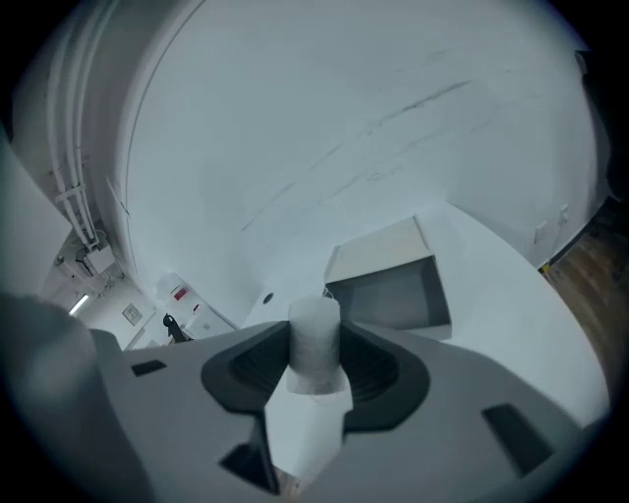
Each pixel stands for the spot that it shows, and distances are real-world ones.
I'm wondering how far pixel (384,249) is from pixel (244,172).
roughly 20.0 in
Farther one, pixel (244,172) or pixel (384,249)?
pixel (244,172)
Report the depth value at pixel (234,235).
roughly 24.4 in
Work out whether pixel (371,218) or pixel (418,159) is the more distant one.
pixel (371,218)
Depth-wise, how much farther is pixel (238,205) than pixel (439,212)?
roughly 7.8 in
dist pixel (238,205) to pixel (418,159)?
roughly 24.6 in
